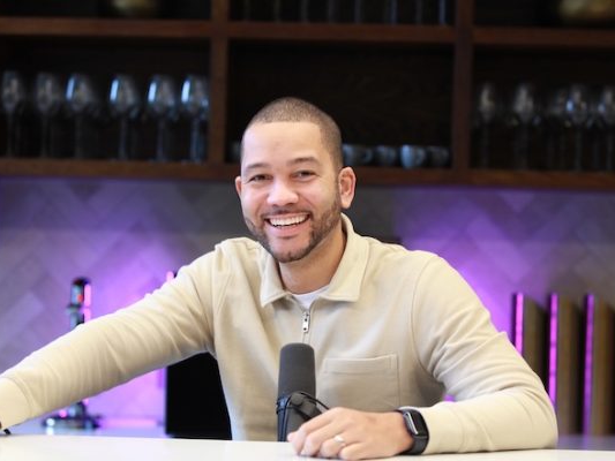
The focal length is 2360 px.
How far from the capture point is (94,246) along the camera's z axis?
20.4 feet

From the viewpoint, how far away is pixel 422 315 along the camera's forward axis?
366 cm

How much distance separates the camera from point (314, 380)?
3.02 m

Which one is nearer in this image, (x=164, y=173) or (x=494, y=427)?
(x=494, y=427)

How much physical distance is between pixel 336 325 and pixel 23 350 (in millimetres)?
2602

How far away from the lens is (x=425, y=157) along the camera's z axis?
5627 millimetres

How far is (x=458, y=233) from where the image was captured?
6.15 meters

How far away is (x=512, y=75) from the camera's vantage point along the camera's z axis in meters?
6.09

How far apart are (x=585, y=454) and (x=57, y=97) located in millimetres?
2997

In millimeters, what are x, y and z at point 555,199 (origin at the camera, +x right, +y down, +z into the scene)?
(648, -80, 6167)

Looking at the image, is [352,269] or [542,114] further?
[542,114]

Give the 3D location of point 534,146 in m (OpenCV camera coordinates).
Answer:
(0.58, -0.21, 6.07)

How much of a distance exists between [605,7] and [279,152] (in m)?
2.17

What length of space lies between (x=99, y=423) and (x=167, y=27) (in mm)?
1029

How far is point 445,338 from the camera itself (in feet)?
11.7

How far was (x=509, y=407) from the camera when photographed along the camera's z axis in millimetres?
3133

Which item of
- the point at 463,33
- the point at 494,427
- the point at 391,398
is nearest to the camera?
the point at 494,427

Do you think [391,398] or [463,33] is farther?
[463,33]

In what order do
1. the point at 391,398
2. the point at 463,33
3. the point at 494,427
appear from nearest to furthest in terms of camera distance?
the point at 494,427, the point at 391,398, the point at 463,33

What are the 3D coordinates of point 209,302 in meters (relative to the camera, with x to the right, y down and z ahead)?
(-0.16, 0.12, 3.96)

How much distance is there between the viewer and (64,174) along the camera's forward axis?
562 centimetres

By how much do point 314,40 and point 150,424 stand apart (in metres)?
1.07

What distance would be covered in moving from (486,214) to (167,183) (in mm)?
843
